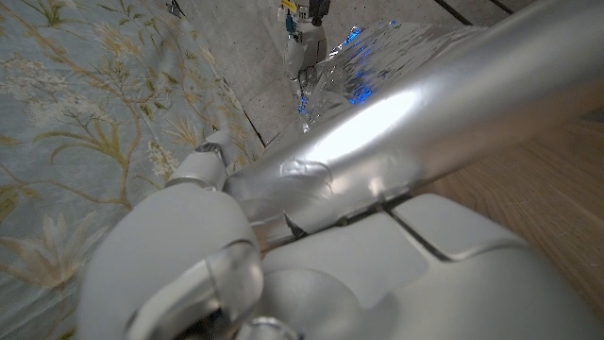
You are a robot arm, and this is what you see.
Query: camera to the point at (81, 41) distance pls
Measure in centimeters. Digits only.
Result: 46.8
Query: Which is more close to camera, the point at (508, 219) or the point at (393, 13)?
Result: point at (508, 219)
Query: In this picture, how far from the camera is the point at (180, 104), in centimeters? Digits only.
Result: 64.7
